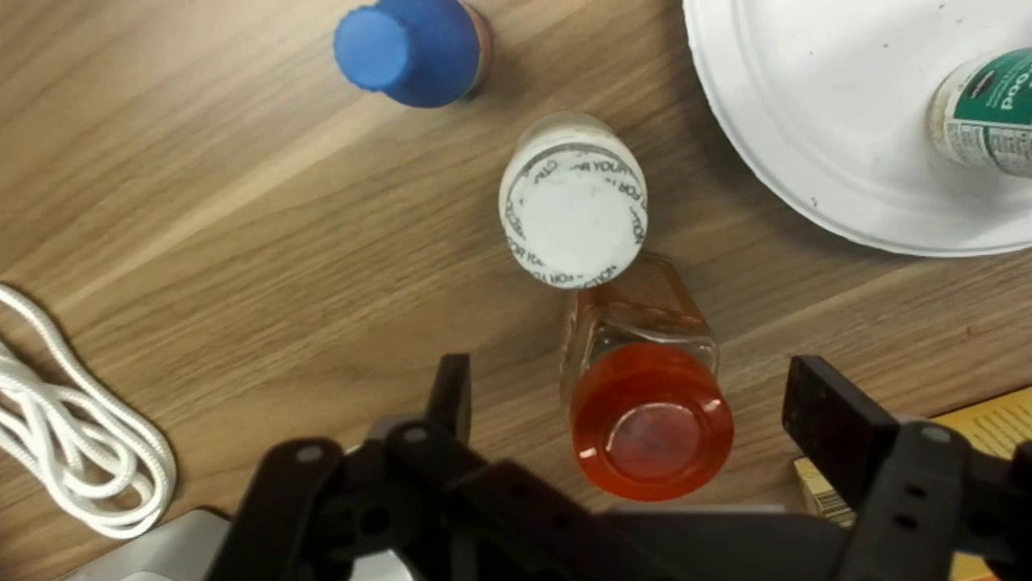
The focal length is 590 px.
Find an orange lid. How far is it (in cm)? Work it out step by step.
Position in the image: (650, 414)
Endpoints: (620, 348), (677, 496)
Apparent size = sqrt((677 - 620)**2 + (496 - 348)**2) = 159 px
Physical size ~ 4.4 cm
Distance = focal length * physical size / apparent size = 590 * 4.4 / 159 = 16.3 cm
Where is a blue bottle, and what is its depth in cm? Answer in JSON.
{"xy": [409, 43], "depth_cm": 12.4}
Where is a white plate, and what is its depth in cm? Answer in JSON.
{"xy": [822, 69], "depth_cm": 22.0}
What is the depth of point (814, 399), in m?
0.14
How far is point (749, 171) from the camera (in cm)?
23.7
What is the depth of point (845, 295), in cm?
25.5
